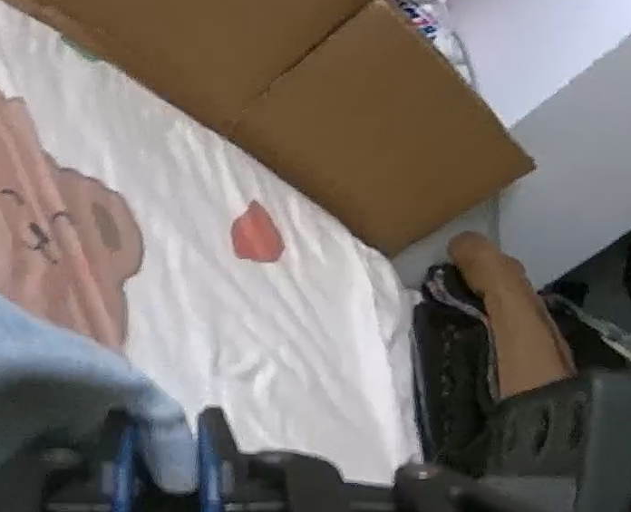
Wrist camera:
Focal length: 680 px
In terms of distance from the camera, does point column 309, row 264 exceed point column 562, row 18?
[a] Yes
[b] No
[b]
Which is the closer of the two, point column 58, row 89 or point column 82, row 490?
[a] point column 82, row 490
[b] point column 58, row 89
[a]
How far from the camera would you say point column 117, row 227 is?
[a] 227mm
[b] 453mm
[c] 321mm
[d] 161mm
[b]
